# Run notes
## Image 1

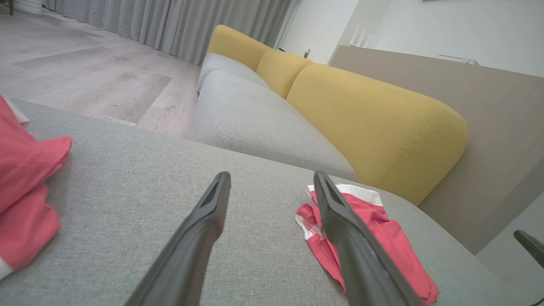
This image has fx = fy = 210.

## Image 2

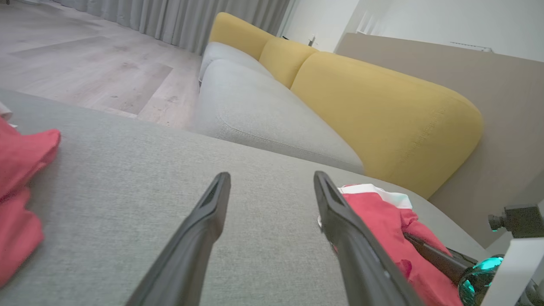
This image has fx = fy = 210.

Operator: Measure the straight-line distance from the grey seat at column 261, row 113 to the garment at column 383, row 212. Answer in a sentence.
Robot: Between the grey seat at column 261, row 113 and the garment at column 383, row 212, the distance is 462 mm.
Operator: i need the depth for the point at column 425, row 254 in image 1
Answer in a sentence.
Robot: Seen from the camera, the point at column 425, row 254 in image 1 lies at a depth of 344 mm.
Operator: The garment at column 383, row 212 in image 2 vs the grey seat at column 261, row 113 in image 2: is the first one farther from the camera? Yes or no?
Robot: no
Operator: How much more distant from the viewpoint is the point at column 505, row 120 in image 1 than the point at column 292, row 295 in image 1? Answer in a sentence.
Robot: The point at column 505, row 120 in image 1 sits deeper in the scene than the point at column 292, row 295 in image 1, by 532 mm.
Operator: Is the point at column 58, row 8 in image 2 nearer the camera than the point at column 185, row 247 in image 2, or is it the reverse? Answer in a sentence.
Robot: Of the point at column 58, row 8 in image 2 and the point at column 185, row 247 in image 2, the lower depth value goes to the point at column 185, row 247 in image 2.
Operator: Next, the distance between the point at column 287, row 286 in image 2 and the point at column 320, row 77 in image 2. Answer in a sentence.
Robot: The distance from the point at column 287, row 286 in image 2 to the point at column 320, row 77 in image 2 is 1270 mm.
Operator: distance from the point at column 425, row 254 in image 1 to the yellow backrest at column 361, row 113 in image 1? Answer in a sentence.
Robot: Taking depth into account, the point at column 425, row 254 in image 1 and the yellow backrest at column 361, row 113 in image 1 are 672 mm apart.
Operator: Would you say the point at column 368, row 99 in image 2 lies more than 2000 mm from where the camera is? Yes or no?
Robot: no
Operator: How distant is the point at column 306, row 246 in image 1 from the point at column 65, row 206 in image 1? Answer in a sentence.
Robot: From the point at column 65, row 206 in image 1 to the point at column 306, row 246 in image 1 it is 233 mm.
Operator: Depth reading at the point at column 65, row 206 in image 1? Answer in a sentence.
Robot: As far as I can tell, the point at column 65, row 206 in image 1 is 167 mm from the camera.
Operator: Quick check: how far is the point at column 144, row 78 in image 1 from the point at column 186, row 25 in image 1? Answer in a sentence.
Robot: The distance separating the point at column 144, row 78 in image 1 and the point at column 186, row 25 in image 1 is roughly 1750 mm.
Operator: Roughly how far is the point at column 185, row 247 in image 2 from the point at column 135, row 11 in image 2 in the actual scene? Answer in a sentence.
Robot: Measured in 3D, the distance from the point at column 185, row 247 in image 2 to the point at column 135, row 11 in image 2 is 3696 mm.
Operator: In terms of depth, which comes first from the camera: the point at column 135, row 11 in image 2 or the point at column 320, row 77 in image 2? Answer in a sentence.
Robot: Of the point at column 320, row 77 in image 2 and the point at column 135, row 11 in image 2, the one nearer the lens is the point at column 320, row 77 in image 2.
